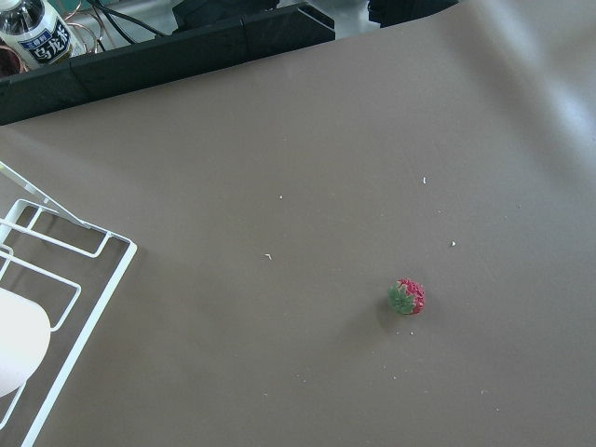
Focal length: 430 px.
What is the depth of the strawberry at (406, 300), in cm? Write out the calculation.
Physical span ~ 3.0 cm
Edges: (406, 278), (406, 314)
Apparent span = 314 - 278 = 36 px
Distance from the camera = focal length * physical span / apparent span = 430 * 3.0 / 36 = 35.8 cm
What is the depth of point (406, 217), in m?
0.427
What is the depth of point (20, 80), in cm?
44.0
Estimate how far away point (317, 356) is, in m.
0.381
